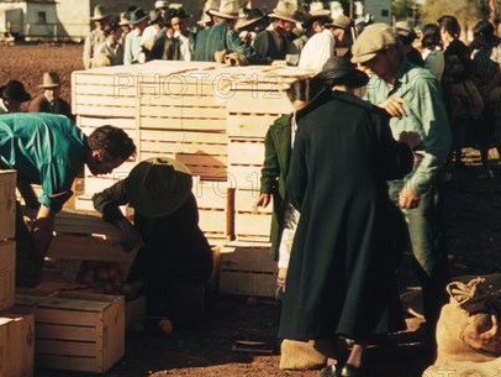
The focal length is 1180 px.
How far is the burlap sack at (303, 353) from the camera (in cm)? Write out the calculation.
Endpoints: (279, 355), (328, 357)
Actual size ≈ 31.3 cm
Apparent size = √((328 − 279)² + (357 − 355)²) = 49 px
Distance = focal length × actual size ÷ apparent size = 1180 × 31.3 ÷ 49 = 753.8 cm
